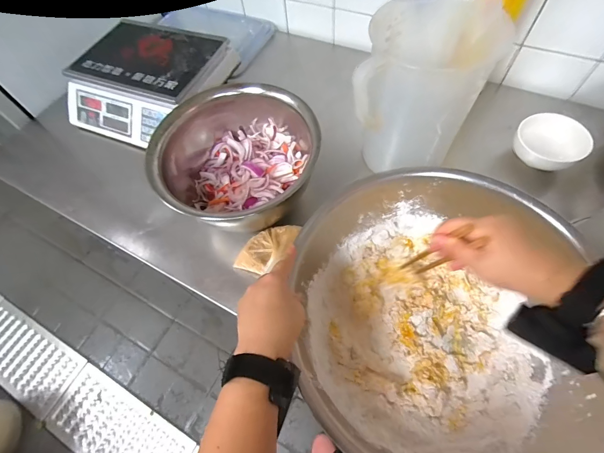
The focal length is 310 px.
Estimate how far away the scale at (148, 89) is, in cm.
75.1
